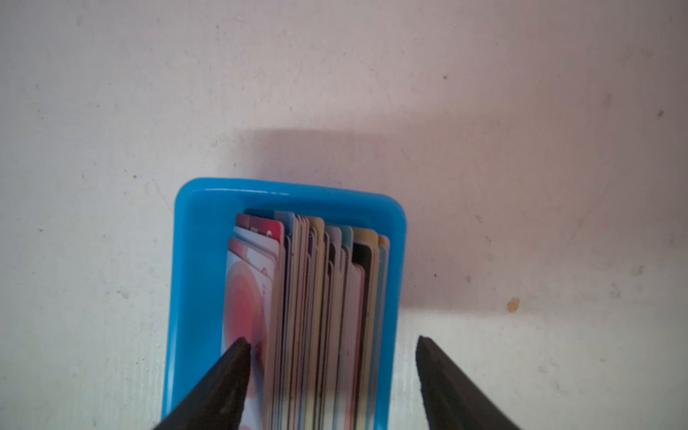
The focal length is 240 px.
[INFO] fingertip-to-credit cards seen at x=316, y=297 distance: 0.9 inches
